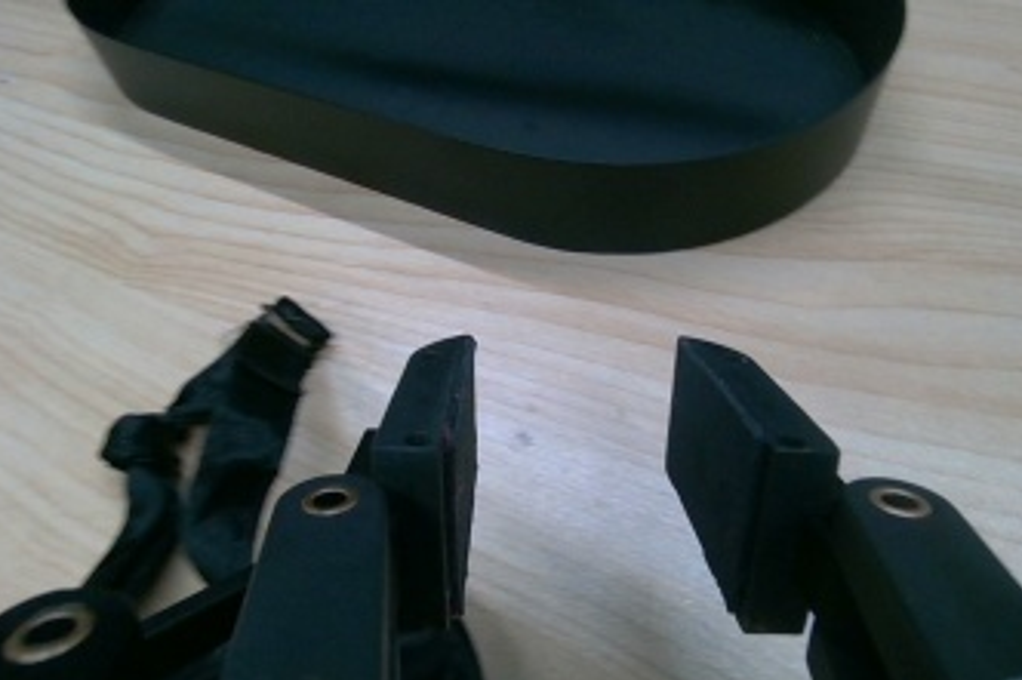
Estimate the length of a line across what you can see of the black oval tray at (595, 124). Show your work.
Physical size: about 21.0 cm
Edges: (189, 126), (863, 126)
Apparent size = 863 - 189 = 674 px
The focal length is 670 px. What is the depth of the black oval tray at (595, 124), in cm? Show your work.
Depth = focal length * physical size / apparent size = 670 * 21.0 / 674 = 20.9 cm
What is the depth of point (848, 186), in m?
0.187
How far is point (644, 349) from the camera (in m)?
0.162
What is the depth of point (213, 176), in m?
0.215
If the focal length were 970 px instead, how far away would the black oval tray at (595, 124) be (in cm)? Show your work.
Depth = focal length * physical size / apparent size = 970 * 21.0 / 674 = 30.2 cm
